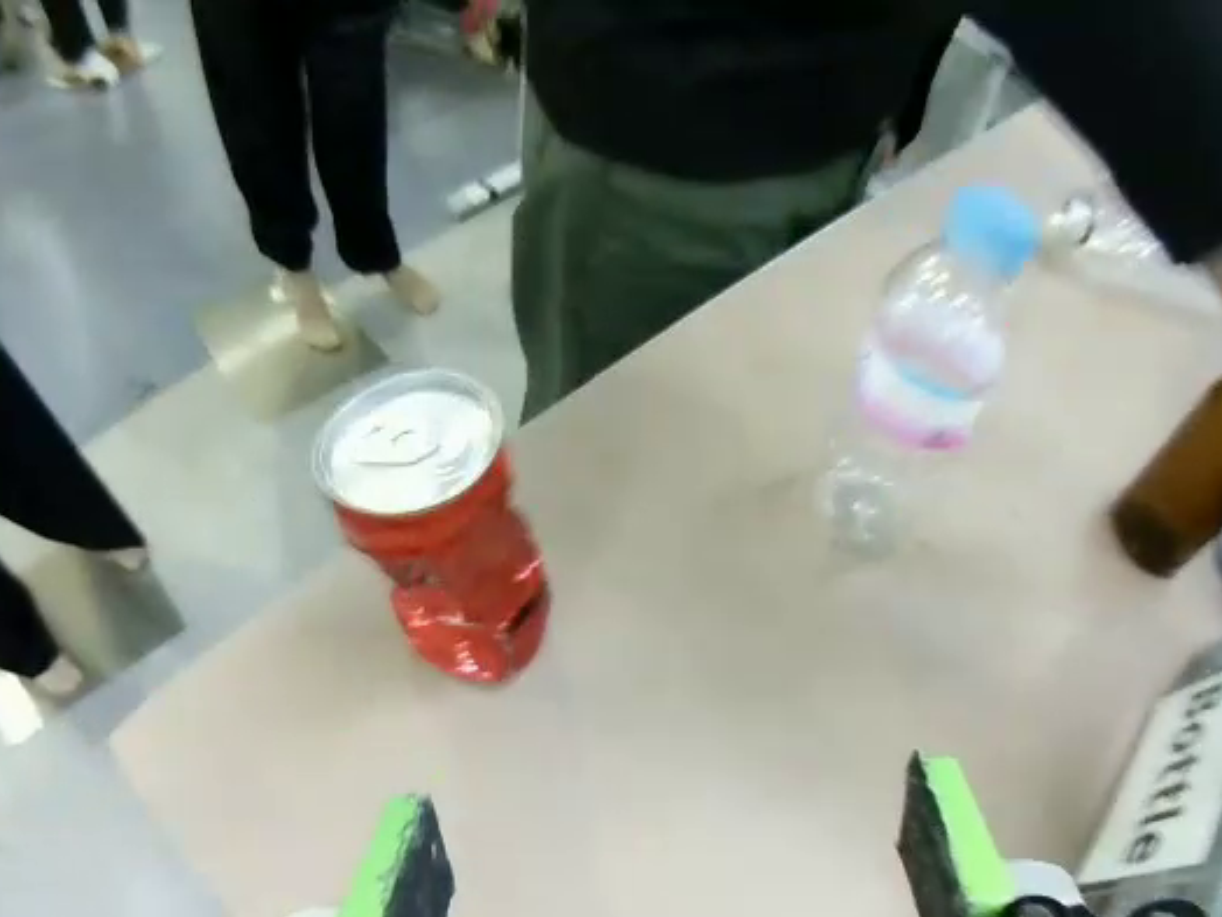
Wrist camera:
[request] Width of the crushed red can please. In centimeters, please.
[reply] 4.6
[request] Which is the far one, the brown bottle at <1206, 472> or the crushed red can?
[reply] brown bottle
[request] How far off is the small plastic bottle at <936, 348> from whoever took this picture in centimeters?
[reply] 25.7
